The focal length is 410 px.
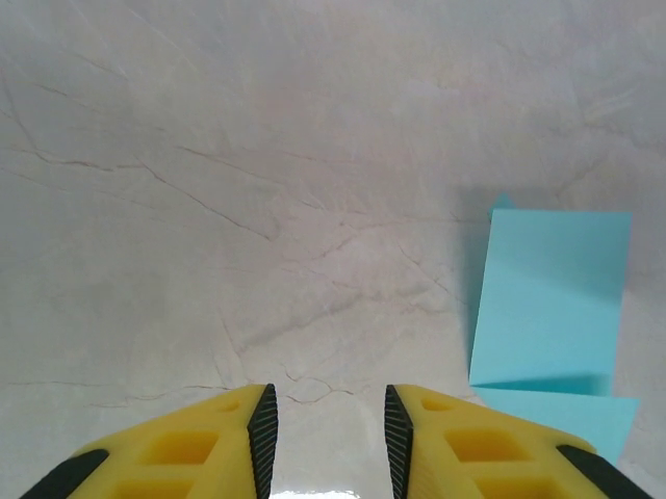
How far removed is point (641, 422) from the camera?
11.60 inches

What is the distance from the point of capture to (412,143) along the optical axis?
0.227m

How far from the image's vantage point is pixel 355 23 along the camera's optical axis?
8.59 inches

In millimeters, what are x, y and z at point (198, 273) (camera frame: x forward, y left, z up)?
(170, 54, -10)

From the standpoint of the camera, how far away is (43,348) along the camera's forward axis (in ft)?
0.474

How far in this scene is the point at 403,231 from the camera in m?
0.219

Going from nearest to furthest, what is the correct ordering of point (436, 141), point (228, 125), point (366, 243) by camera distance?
point (228, 125) → point (366, 243) → point (436, 141)

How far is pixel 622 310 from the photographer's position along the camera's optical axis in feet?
0.978

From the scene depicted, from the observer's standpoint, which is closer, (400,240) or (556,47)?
(400,240)

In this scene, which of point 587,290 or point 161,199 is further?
point 587,290

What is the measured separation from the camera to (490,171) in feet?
0.827

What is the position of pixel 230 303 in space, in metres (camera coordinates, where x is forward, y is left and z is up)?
(0.175, 0.041, -0.022)

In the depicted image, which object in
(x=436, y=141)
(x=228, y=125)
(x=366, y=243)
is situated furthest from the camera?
(x=436, y=141)

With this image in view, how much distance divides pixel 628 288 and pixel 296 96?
11.13 inches

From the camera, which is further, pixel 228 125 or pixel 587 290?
pixel 587 290

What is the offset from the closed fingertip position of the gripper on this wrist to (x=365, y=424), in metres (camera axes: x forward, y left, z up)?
(0.105, -0.018, -0.049)

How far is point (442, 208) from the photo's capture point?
23.2cm

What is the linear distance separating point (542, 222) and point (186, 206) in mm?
181

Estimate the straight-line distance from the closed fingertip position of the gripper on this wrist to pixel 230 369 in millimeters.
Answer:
91

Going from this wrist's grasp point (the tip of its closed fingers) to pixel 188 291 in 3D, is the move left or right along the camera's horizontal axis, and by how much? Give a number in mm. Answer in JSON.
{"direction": "left", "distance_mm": 58}

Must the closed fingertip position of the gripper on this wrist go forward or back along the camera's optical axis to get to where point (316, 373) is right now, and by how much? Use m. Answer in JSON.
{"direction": "forward", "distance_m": 0.096}

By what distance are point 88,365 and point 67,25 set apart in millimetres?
132

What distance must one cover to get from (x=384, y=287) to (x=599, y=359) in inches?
5.35

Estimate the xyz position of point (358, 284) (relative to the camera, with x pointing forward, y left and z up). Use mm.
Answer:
(203, -16, -17)

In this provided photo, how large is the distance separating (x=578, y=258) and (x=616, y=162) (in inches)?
5.69

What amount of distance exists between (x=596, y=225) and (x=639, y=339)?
14.3 cm

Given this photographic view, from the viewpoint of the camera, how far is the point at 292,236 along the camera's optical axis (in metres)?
0.191
